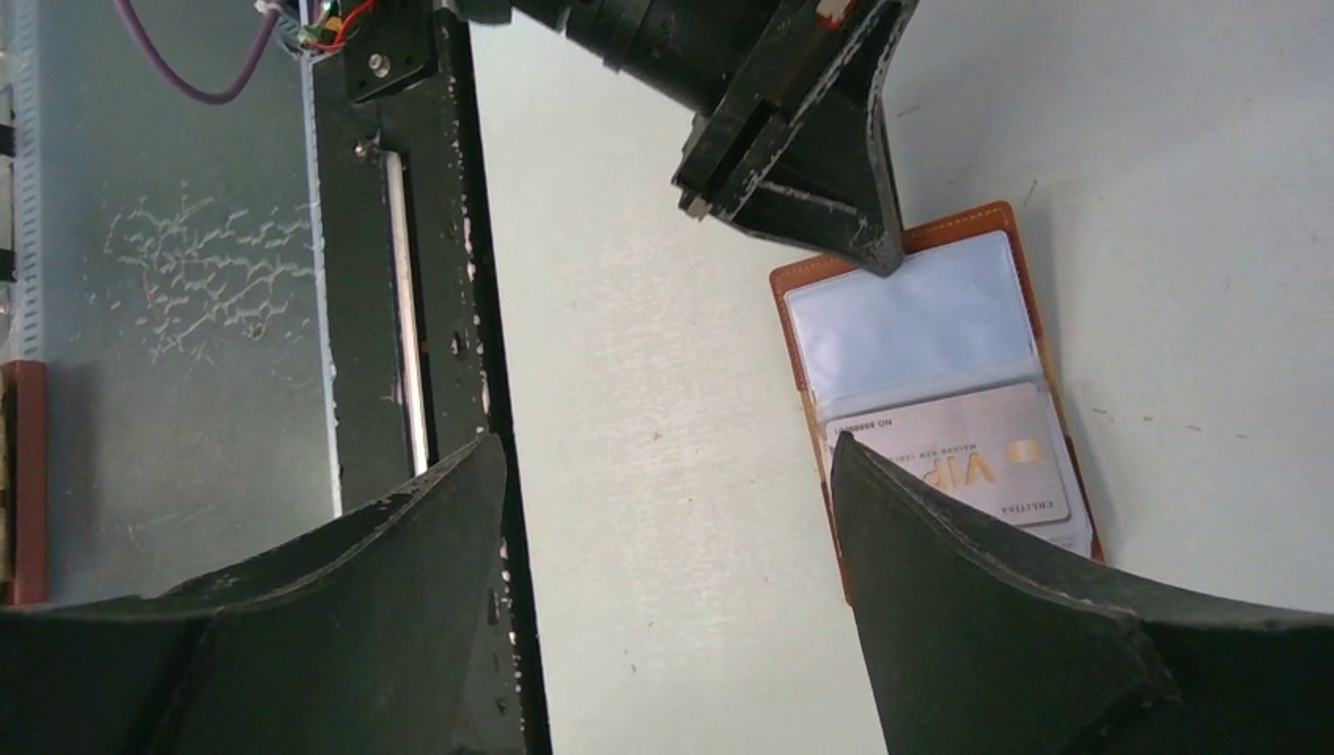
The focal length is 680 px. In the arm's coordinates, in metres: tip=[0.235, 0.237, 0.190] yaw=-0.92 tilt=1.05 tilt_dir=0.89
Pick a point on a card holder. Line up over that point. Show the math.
Card holder: at (919, 337)
Going straight down, the gripper lands at: (818, 454)
Error right in the picture ≈ 0.048 m
Error up in the picture ≈ 0.049 m
Picture right, in the arm's axes = (cos(yaw), sin(yaw)) = (cos(-0.92), sin(-0.92)) = (0.606, -0.796)
Picture up, in the arm's axes = (-sin(yaw), cos(yaw)) = (0.796, 0.606)
Move = error right × picture right + error up × picture up = 0.048 × (0.606, -0.796) + 0.049 × (0.796, 0.606) = (0.068, -0.009) m
New position = tip + move = (0.235, 0.237) + (0.068, -0.009) = (0.303, 0.228) m
Distance to move = √(0.068² + (-0.009)²) = 0.069 m
Lined up before the move (within 0.02 m)? 0.069 ≥ 0.02, so no
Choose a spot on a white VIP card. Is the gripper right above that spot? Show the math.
White VIP card: at (969, 441)
Going straight down, the gripper lands at: (818, 454)
Error right in the picture ≈ 0.066 m
Error up in the picture ≈ 0.005 m
Picture right, in the arm's axes = (cos(yaw), sin(yaw)) = (cos(-0.92), sin(-0.92)) = (0.606, -0.796)
Picture up, in the arm's axes = (-sin(yaw), cos(yaw)) = (0.796, 0.606)
Move = error right × picture right + error up × picture up = 0.066 × (0.606, -0.796) + 0.005 × (0.796, 0.606) = (0.044, -0.050) m
New position = tip + move = (0.235, 0.237) + (0.044, -0.050) = (0.279, 0.187) m
Distance to move = √(0.044² + (-0.050)²) = 0.067 m
Lined up (within 0.02 m)? 0.067 ≥ 0.02, so no
